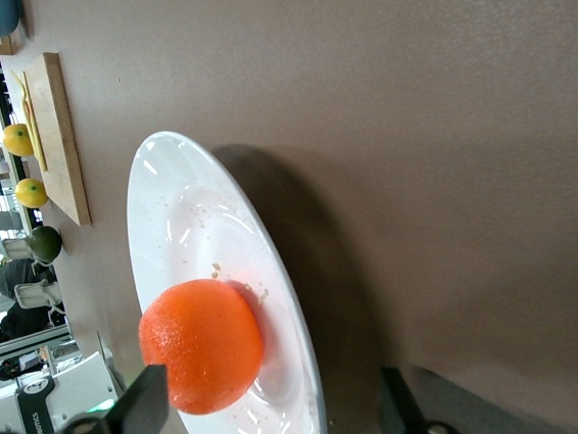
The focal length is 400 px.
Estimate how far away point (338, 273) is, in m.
0.175
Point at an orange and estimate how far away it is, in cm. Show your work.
Location: (202, 346)
Edge pixels: (178, 284), (231, 404)
Size in pixels = sqrt((231 - 178)^2 + (404 - 284)^2) = 131 px
True size: about 7.1 cm
Distance = focal length * true size / size in pixels = 400 * 7.1 / 131 = 21.7 cm
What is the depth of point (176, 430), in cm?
46.6
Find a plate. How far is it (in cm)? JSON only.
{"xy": [177, 213], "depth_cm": 26.3}
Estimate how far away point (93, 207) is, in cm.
55.4
